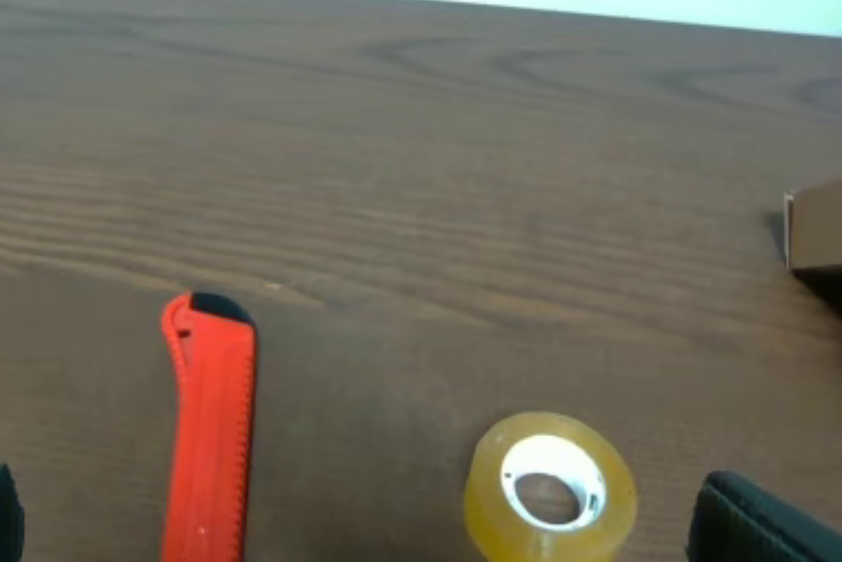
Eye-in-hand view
**Question:** Check the distance from my fingertips to the yellow tape roll located at <554, 554>. [centimeters]
**Answer:** Approximately 15.5 centimetres.

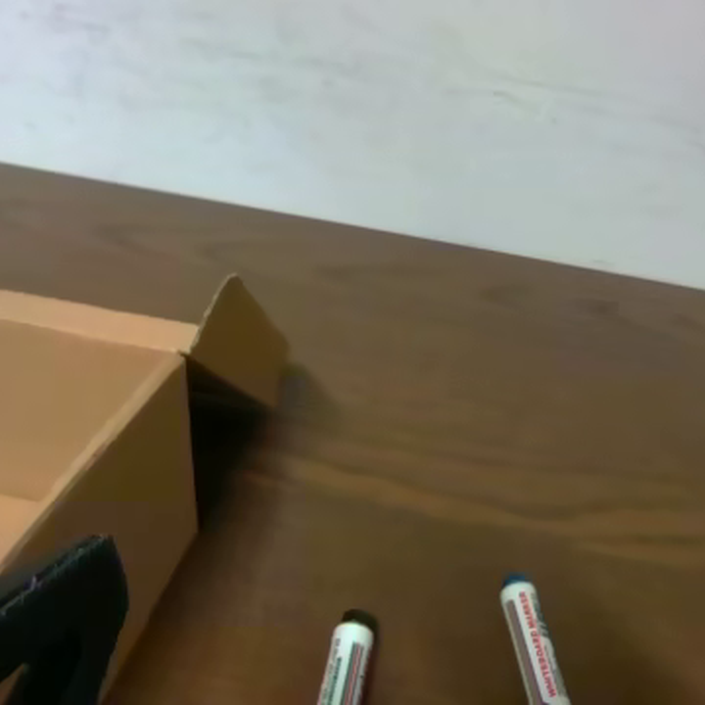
**Question:** Check the distance from my fingertips to the white marker located at <519, 604>. [centimeters]
**Answer:** Approximately 18.8 centimetres.

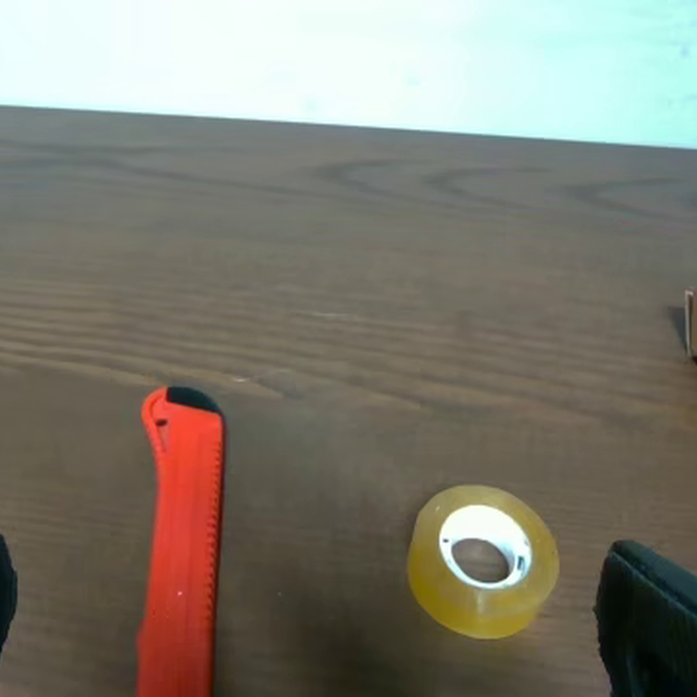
**Question:** Check the distance from my fingertips to the red box cutter located at <182, 417>. [centimeters]
**Answer:** Approximately 19.5 centimetres.

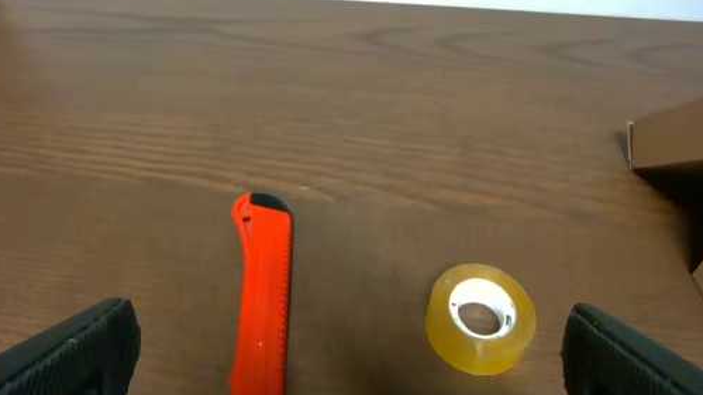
**Question:** Check the distance from my fingertips to the red box cutter located at <264, 220>. [centimeters]
**Answer:** Approximately 19.0 centimetres.

